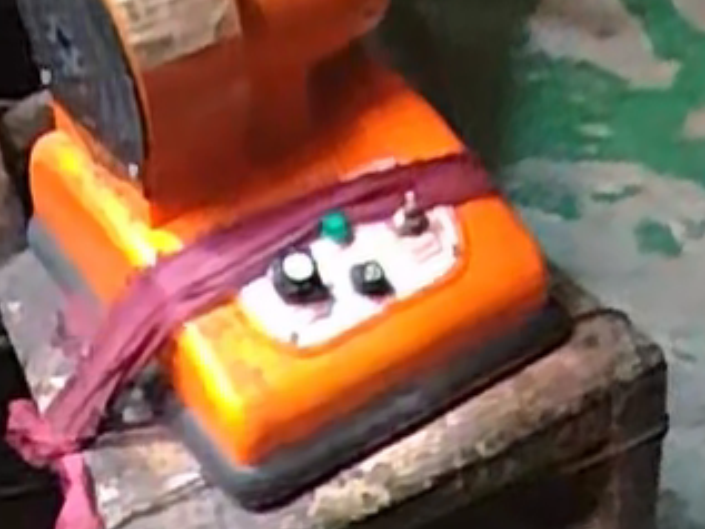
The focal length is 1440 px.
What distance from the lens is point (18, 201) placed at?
77.7 centimetres

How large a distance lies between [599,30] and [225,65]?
2.434 ft

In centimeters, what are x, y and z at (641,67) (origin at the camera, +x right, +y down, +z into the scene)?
(24.6, -16.7, 126.5)

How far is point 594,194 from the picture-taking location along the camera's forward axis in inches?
45.63

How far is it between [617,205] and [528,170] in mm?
78

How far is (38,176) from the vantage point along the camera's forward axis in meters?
0.726

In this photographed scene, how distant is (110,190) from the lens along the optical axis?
668 mm

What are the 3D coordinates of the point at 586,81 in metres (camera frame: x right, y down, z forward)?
(0.195, -0.153, 1.238)

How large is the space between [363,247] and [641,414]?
16.7 cm

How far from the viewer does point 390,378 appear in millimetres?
647

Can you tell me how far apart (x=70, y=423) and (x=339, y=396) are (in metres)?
0.145

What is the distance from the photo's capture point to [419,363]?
64.9 cm

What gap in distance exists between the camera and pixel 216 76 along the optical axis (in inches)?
23.64

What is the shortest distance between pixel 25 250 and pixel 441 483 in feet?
0.915

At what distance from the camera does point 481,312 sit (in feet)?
2.166

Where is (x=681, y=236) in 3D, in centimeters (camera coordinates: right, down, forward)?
(24.8, -2.0, 111.3)

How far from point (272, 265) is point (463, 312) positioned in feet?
0.302

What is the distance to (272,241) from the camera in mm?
628
